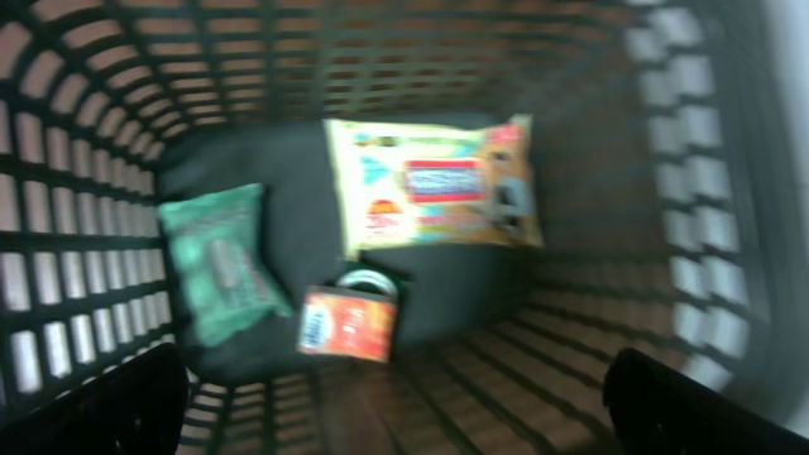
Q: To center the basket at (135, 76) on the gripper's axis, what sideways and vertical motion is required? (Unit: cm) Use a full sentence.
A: In the gripper's own frame, pointing the fingers straight at the basket at (135, 76) calls for a shift of 17.0 centimeters left and 4.5 centimeters up.
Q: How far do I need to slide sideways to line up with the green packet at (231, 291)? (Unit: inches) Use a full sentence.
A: To line the gripper up with the green packet at (231, 291), it needs to move 5.8 inches left.
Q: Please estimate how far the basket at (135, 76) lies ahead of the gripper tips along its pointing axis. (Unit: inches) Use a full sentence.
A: The axial distance from the jaws to the basket at (135, 76) is 7.8 inches.
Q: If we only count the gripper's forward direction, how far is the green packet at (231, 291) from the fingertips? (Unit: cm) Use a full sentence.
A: The approach depth from the fingertips to the green packet at (231, 291) is about 21.2 centimeters.
